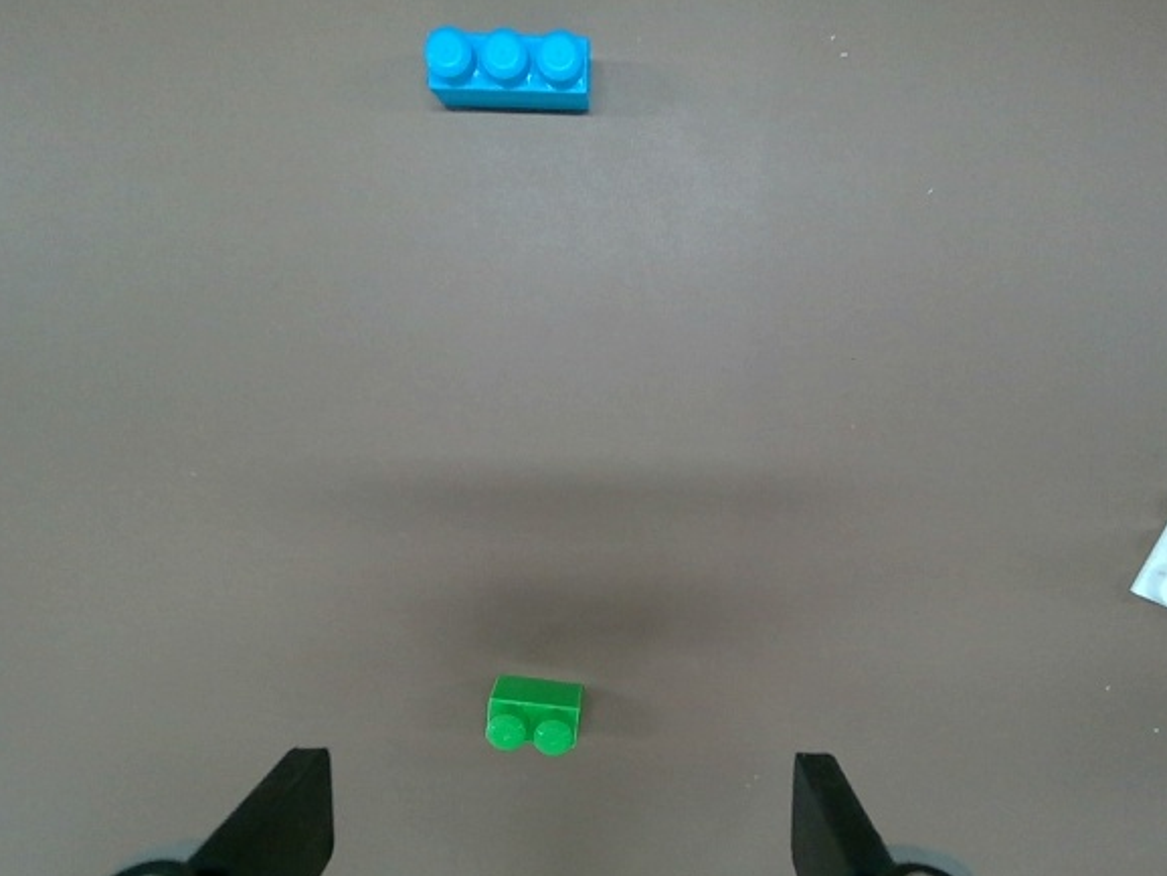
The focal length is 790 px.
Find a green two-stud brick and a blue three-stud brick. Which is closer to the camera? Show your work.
Green two-stud brick: pixel (534, 713), depth ≈ 53.2 cm
Blue three-stud brick: pixel (510, 67), depth ≈ 43.9 cm
Compare the depths: 43.9 < 53.2
Closer: blue three-stud brick
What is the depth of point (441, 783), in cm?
59.3
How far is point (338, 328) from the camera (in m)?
0.523
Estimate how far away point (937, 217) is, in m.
0.509
